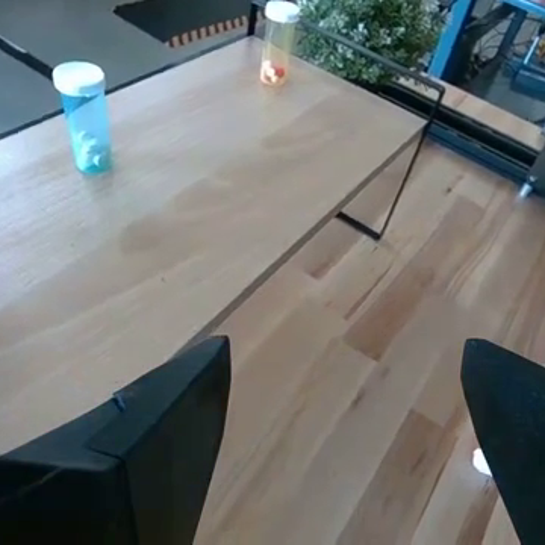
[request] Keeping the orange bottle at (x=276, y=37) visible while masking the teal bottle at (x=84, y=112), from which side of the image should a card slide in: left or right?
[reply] left
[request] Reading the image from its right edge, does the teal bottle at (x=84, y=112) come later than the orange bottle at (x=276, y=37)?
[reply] yes
